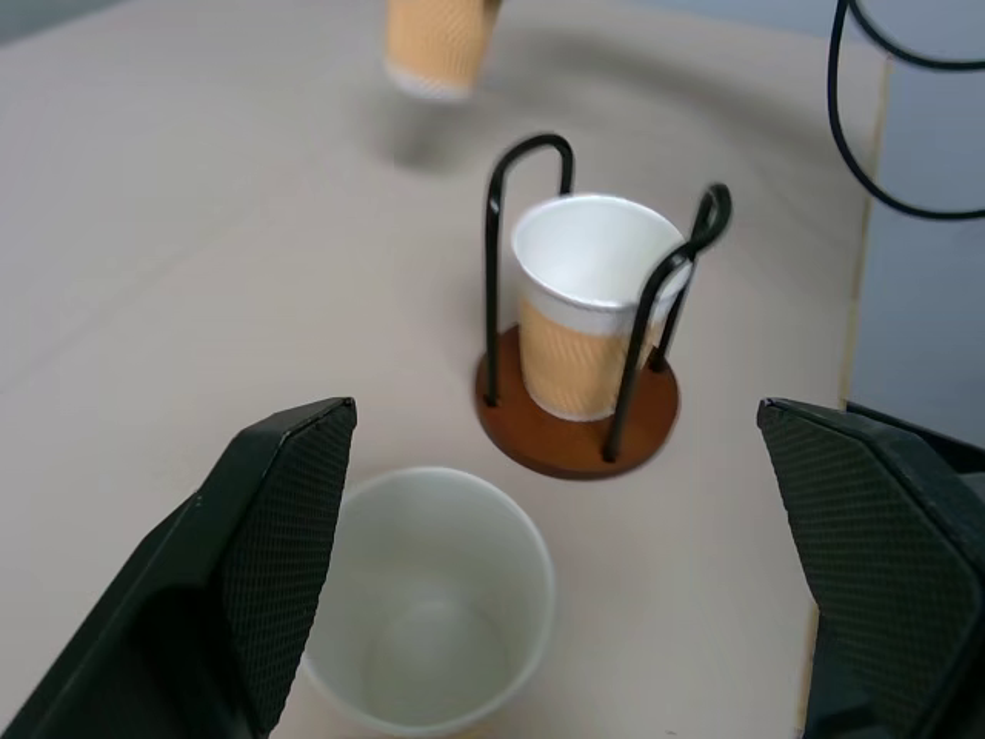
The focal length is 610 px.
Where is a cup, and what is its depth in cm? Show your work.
Position in the image: (590, 250)
Edges: (531, 397), (615, 197)
Size in the image = √((615 - 531)² + (397 - 197)²) = 217 px
True size ≈ 10.1 cm
Distance from the camera = focal length · true size / size in the image = 610 · 10.1 / 217 = 28.4 cm
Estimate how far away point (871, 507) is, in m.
0.073
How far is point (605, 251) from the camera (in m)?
0.274
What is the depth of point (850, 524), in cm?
7.8
